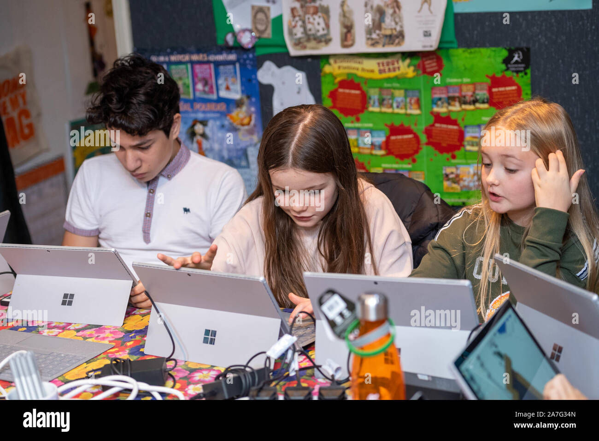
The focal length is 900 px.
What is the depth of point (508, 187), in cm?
176.1
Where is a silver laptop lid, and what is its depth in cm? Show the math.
Location: (402, 296)
Endpoints: (303, 281), (475, 307)
Apparent span = √((475 − 303)² + (307 − 281)²) = 174 px
Real span ≈ 28.5 cm
Depth = focal length × real span ÷ apparent span = 900 × 28.5 ÷ 174 = 147.4 cm
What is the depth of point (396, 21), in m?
2.42
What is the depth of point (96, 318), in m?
1.86
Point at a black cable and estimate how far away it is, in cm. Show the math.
Location: (167, 330)
Endpoints: (146, 289), (176, 366)
Apparent span = √((176 − 146)² + (366 − 289)²) = 83 px
Real span ≈ 15.3 cm
Depth = focal length × real span ÷ apparent span = 900 × 15.3 ÷ 83 = 165.9 cm
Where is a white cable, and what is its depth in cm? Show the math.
Location: (117, 387)
Endpoints: (60, 385), (184, 395)
Apparent span = √((184 − 60)² + (395 − 385)²) = 124 px
Real span ≈ 21.1 cm
Depth = focal length × real span ÷ apparent span = 900 × 21.1 ÷ 124 = 153.1 cm
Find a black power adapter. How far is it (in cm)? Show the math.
Location: (137, 370)
Endpoints: (95, 375), (167, 371)
Apparent span = √((167 − 95)² + (375 − 371)²) = 72 px
Real span ≈ 12.8 cm
Depth = focal length × real span ÷ apparent span = 900 × 12.8 ÷ 72 = 160.0 cm
